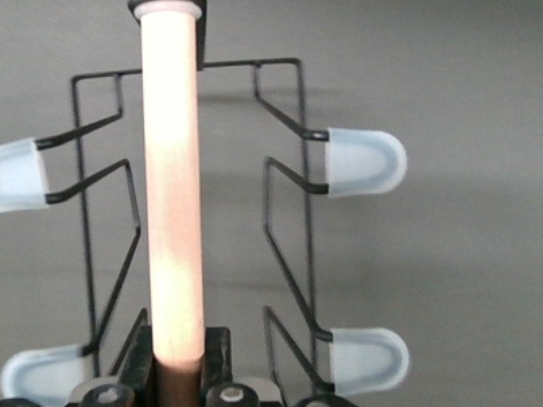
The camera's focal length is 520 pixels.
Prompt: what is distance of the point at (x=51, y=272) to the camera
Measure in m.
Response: Around 0.409 meters.

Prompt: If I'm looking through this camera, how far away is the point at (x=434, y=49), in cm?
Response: 39.9 centimeters, roughly.

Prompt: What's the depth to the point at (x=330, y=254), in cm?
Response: It's 42.6 centimeters away.

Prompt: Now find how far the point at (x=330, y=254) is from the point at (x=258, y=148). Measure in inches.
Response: Approximately 4.0 inches.

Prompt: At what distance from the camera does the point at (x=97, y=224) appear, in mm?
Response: Roughly 404 millimeters.

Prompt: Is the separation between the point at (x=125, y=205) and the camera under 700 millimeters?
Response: Yes.

